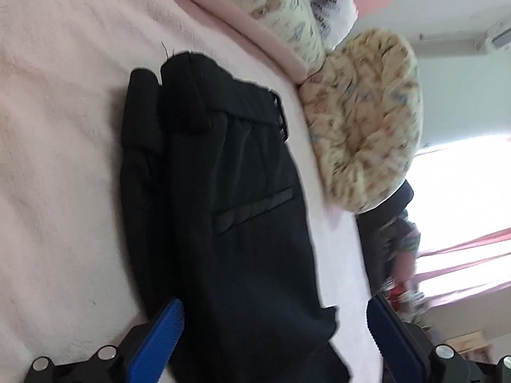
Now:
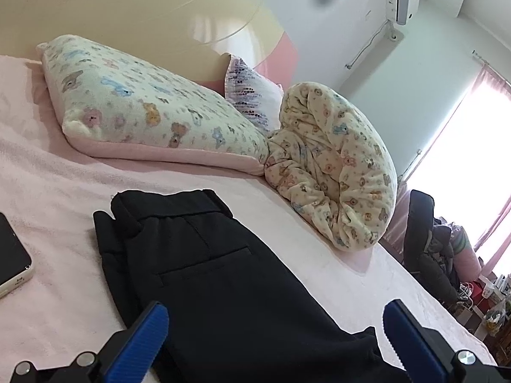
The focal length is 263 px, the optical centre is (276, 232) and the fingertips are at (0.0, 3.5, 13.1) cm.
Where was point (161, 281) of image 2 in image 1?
[212, 227]
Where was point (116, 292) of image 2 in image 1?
[134, 224]
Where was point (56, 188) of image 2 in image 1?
[88, 3]
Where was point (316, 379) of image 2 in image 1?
[299, 362]
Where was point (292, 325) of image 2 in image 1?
[296, 296]
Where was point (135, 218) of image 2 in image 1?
[204, 106]
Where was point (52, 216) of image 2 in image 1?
[63, 50]
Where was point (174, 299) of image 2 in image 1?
[221, 257]
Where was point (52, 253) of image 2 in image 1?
[40, 131]
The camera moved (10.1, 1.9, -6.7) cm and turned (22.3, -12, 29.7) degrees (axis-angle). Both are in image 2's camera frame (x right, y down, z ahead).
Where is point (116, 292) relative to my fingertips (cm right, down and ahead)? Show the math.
Match in image 1: (134, 224)
Lens distortion: too large to triangulate
Depth by eye ≈ 17.7 cm
Right of the camera ≈ -12.7 cm
Down from the camera ≈ 4.8 cm
From the fingertips = (right, down, depth) − fingertips = (-12.7, 4.8, 17.7) − (0.0, 3.5, 13.1) = (-12.7, 1.3, 4.6) cm
Is that point where the fingertips would close? no
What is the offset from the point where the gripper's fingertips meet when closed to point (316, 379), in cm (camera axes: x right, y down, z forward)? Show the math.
Match in image 1: (299, 362)
Lens distortion: noticeable, but triangulation still works here
With the camera's turn undone = (299, 362) rotated by (-22.3, 12, -29.7) degrees = (497, 481)
Disparity in x = 497 − 316 = 181 px
Pixels from centre = 497 − 276 = 221 px
Depth = (focal length × move right − pixels from centre × move ahead) ÷ disparity = (263 × 10.1 − 221 × (-6.7)) ÷ 181 = (2656.3 − (-1480.7)) ÷ 181 = 4137 ÷ 181 = 22.9 cm
Right of the camera ≈ 4.0 cm
Down from the camera ≈ 14.6 cm
From the fingertips = (right, down, depth) − fingertips = (4.0, 14.6, 22.9) − (0.0, 3.5, 13.1) = (4.0, 11.1, 9.8) cm
Is that point where the fingertips would close? no
